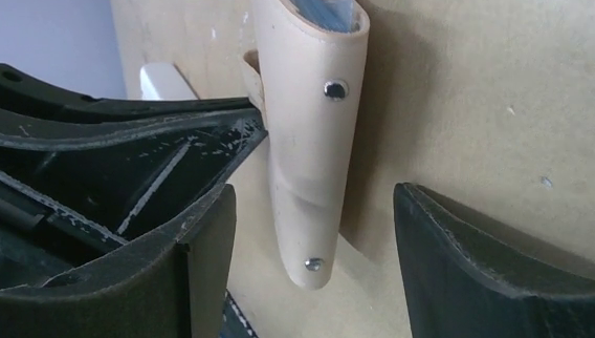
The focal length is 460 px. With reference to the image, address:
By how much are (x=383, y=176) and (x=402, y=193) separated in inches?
1.05

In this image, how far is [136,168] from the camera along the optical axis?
0.191m

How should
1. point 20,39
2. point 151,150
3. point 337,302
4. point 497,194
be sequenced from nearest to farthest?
point 497,194
point 151,150
point 337,302
point 20,39

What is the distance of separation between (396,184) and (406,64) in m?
0.037

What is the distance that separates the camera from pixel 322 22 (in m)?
0.137

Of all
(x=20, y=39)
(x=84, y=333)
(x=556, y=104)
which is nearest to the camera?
(x=84, y=333)

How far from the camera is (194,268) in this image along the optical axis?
9.9 centimetres

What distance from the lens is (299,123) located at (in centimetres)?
13.7

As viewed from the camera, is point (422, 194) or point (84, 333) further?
point (422, 194)

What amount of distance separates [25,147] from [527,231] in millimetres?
168

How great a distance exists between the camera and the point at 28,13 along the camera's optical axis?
0.607 meters

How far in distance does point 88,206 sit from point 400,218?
0.128 m

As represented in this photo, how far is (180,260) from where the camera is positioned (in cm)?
9.1

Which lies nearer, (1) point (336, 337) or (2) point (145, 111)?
(2) point (145, 111)

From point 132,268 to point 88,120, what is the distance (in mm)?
138

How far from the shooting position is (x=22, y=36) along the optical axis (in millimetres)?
614

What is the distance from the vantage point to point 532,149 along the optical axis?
0.339 ft

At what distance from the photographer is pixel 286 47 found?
5.07 inches

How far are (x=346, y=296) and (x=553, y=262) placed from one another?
0.114m

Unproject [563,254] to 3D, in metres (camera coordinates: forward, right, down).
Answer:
(0.103, 0.062, 0.020)

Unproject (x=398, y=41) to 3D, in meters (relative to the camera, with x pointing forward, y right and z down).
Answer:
(0.135, 0.031, -0.039)

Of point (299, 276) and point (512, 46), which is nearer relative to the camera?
point (512, 46)

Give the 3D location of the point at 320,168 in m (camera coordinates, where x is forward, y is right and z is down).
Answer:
(0.145, 0.007, 0.000)
